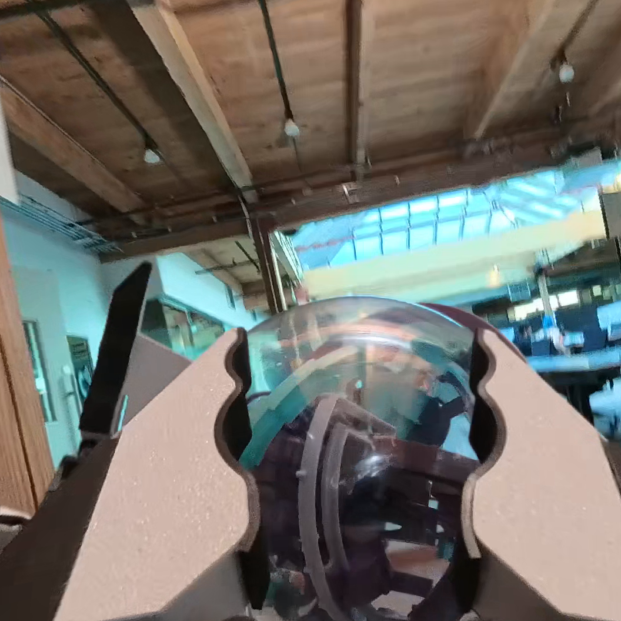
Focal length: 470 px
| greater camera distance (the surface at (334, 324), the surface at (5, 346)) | the surface at (5, 346) |
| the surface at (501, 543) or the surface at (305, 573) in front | the surface at (501, 543) |
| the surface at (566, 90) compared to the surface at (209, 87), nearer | the surface at (209, 87) |
